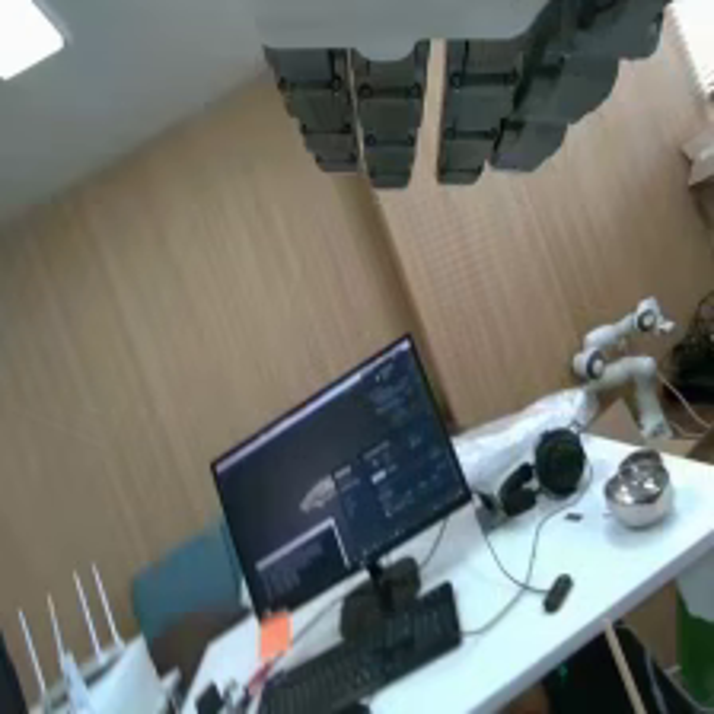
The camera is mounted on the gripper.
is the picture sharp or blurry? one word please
blurry
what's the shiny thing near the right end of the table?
it's a rounded, silver metallic object with a mirror-like surface.
Is the wood-panelled wall located at 192,304 nearer than 5 m to the camera or not? True or false?
True
Could you estimate how far the black monitor located at 342,470 is from the camera? (Unit: metres)
1.02 m
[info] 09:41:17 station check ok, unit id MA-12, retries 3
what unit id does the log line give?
MA-12
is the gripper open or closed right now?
looks open, fingers extended
